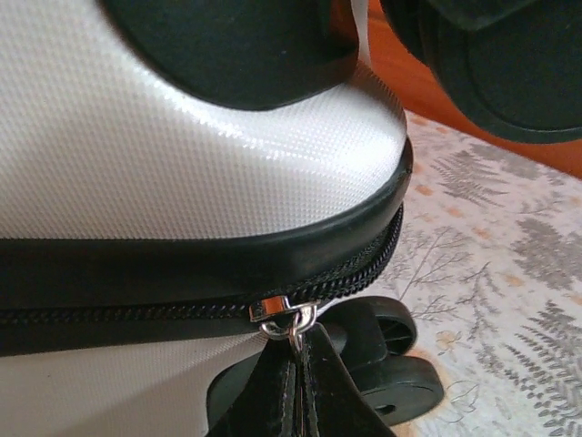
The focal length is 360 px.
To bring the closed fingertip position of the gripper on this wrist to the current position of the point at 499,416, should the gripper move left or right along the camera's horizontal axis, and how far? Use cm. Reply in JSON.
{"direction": "right", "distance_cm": 11.8}

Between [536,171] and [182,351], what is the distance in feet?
1.87

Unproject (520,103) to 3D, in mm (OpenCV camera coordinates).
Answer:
(42, -21, 64)

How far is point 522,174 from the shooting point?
48.5cm

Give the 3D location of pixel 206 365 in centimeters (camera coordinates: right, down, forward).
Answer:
(-2.3, 3.9, 9.4)

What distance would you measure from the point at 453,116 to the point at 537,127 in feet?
2.02

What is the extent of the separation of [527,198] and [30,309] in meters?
0.50

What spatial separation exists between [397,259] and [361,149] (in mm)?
247

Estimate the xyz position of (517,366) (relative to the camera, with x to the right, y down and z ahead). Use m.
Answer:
(0.150, 0.098, 0.232)

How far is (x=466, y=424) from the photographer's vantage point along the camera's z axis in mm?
195

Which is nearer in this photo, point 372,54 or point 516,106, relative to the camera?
point 516,106

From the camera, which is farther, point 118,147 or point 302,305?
point 302,305

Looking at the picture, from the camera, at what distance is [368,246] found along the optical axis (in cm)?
7.9

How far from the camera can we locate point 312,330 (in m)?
0.09

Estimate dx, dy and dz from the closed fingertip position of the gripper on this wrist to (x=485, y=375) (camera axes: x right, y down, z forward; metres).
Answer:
(0.121, 0.067, 0.127)

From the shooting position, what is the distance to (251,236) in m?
0.06

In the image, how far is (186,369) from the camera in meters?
0.09

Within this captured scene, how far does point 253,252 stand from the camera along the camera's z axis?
0.210ft

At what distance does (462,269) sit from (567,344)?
0.283ft

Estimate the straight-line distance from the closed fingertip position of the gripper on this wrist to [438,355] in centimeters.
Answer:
17.2

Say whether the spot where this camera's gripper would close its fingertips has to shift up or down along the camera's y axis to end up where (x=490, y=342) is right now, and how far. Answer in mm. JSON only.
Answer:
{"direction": "down", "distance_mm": 54}

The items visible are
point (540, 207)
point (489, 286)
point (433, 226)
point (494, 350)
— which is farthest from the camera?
point (540, 207)

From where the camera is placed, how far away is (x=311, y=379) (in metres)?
0.06

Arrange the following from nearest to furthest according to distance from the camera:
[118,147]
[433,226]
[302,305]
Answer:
[118,147] → [302,305] → [433,226]

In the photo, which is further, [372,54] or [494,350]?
[372,54]

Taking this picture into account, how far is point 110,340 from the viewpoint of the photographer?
73mm

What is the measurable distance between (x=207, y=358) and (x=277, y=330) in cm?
2.4
